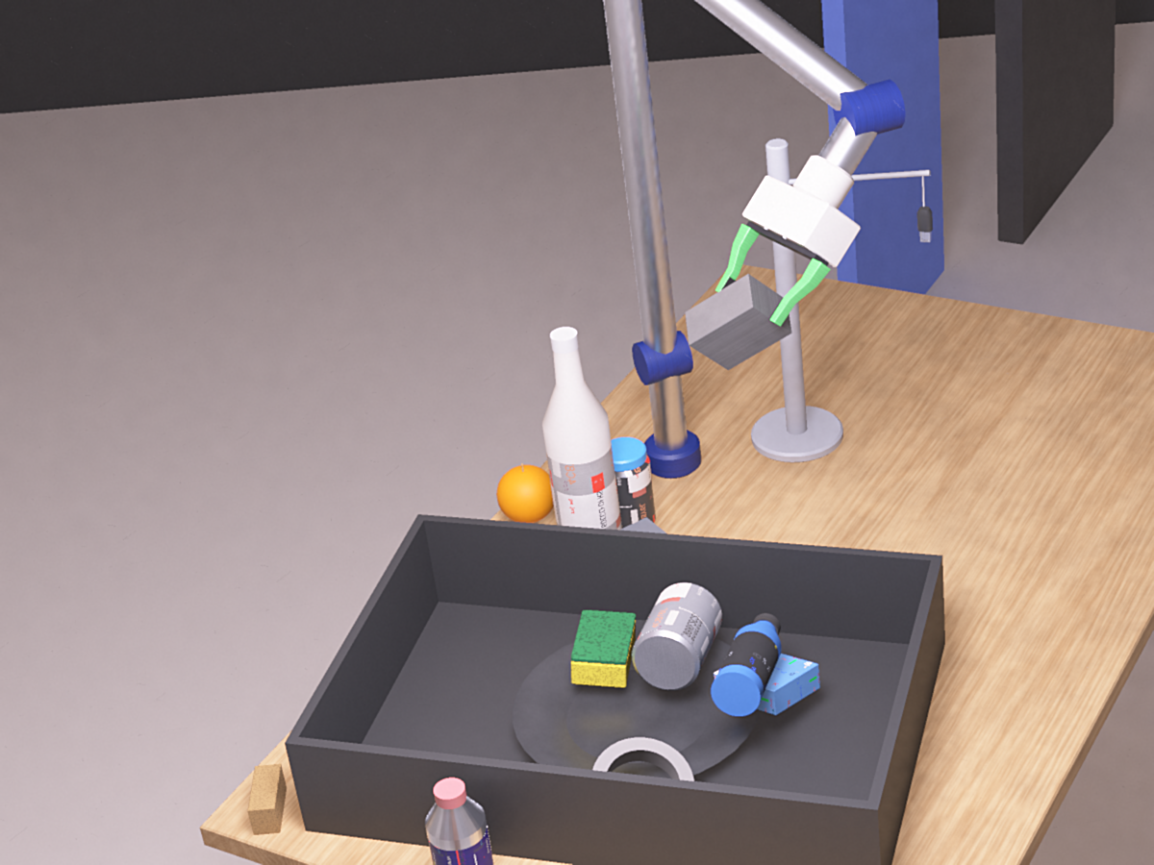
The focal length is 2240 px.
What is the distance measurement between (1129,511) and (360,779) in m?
0.973

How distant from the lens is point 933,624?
234.9 cm

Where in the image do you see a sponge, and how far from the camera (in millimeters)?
(603,649), 2412 millimeters

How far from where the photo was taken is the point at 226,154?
5.343m

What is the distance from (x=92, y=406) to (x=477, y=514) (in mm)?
931

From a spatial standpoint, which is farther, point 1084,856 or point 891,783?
point 1084,856

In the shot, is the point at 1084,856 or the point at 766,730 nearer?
the point at 766,730

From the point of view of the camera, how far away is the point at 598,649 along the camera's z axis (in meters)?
2.412

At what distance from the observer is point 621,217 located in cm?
483.9

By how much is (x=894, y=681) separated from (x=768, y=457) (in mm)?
467

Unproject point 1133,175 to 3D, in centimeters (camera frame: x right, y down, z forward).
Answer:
(117.8, -54.5, 473.9)

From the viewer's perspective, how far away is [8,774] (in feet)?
11.463

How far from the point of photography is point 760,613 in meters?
2.487

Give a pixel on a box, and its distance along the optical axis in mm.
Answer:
(267, 800), 2306 mm

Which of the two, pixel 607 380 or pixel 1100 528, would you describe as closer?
pixel 1100 528

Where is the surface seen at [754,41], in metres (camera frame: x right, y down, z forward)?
(0.189, -0.416, 2.382)

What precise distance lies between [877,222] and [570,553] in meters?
1.775

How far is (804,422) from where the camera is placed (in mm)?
2801

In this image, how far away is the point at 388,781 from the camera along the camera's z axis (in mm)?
2235
